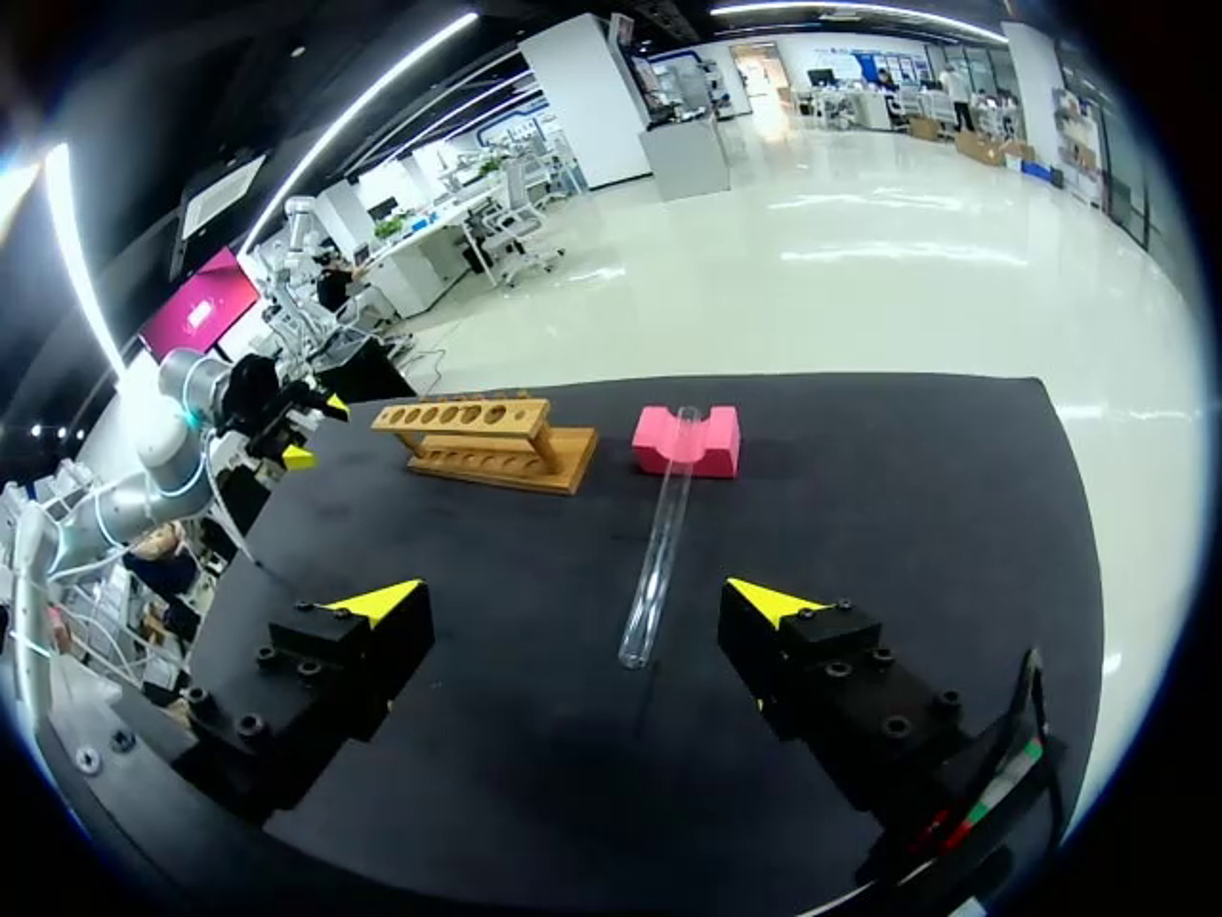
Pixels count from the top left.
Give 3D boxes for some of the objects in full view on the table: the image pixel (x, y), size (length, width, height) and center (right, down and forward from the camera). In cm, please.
1. pink test tube holder: [713, 447], [8.2, 4.2, 3.9], [6.4, -1.1, 32.4] cm

